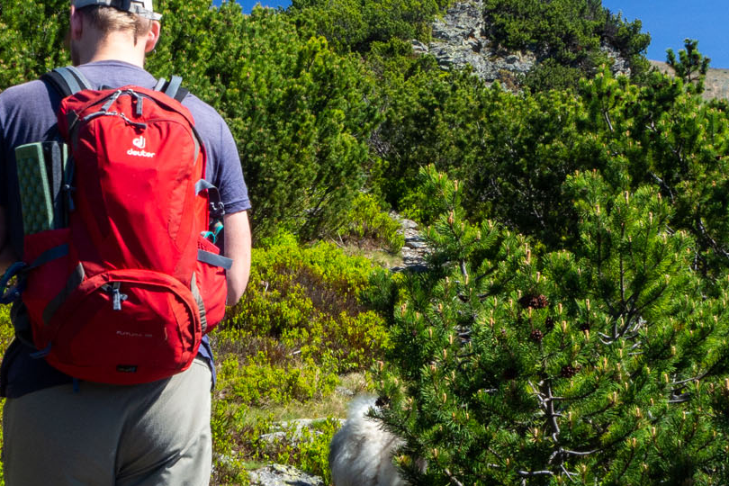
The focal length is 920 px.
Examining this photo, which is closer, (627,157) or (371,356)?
(627,157)

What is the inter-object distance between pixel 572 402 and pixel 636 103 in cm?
553

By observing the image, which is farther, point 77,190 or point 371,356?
point 371,356

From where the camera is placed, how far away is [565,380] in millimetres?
4067

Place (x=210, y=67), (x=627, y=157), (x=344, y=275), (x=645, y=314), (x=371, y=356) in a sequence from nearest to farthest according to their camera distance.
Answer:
(x=645, y=314) → (x=627, y=157) → (x=371, y=356) → (x=344, y=275) → (x=210, y=67)

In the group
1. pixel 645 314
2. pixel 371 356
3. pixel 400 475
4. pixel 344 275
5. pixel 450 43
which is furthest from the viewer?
pixel 450 43

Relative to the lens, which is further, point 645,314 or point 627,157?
point 627,157

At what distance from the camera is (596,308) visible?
181 inches

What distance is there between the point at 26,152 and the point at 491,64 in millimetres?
43819

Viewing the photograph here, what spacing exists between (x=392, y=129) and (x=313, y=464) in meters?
14.7

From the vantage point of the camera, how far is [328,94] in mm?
13597

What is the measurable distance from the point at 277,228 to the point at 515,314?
8.58 m

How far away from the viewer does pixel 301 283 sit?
1069cm

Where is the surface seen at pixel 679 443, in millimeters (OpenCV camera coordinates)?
(1289, 818, 3691)

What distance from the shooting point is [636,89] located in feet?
31.1

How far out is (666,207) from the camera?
631cm

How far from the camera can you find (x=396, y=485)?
569cm

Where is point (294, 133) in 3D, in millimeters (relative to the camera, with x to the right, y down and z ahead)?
(-927, -1485, 12473)

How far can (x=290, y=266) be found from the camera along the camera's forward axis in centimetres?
1114

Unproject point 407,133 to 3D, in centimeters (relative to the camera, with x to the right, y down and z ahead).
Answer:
(99, -246, 2055)

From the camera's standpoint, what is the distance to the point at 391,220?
17.0m

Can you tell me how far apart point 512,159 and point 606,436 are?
9.92 m

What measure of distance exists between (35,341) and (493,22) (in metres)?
47.2
